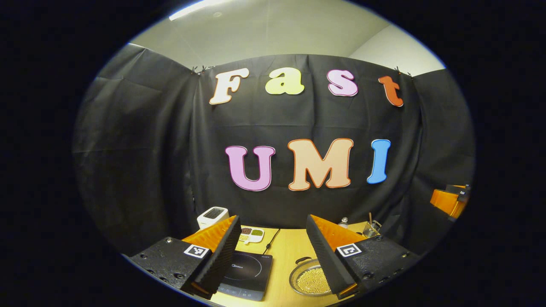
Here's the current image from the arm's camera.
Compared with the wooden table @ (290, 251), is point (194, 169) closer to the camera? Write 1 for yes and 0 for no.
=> 0
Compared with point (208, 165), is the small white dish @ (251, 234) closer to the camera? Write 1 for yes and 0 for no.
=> 1
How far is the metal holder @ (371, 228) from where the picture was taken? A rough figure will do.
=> 49 centimetres, roughly.
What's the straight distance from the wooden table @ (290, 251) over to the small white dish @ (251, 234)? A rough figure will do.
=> They're about 25 centimetres apart.
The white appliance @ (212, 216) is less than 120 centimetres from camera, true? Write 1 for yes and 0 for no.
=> 1
